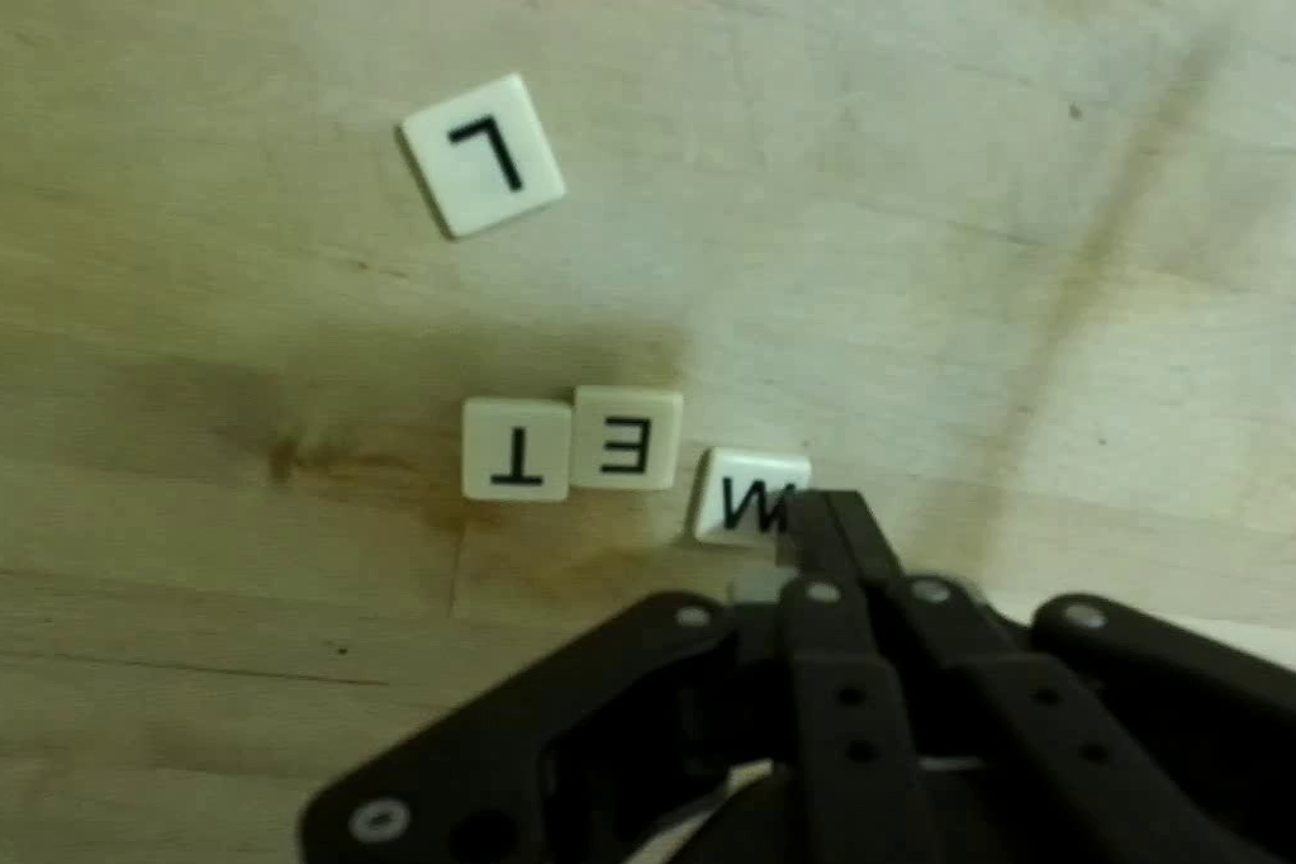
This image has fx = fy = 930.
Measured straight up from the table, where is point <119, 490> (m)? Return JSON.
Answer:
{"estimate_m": 0.00}
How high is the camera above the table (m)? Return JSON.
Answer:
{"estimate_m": 0.15}
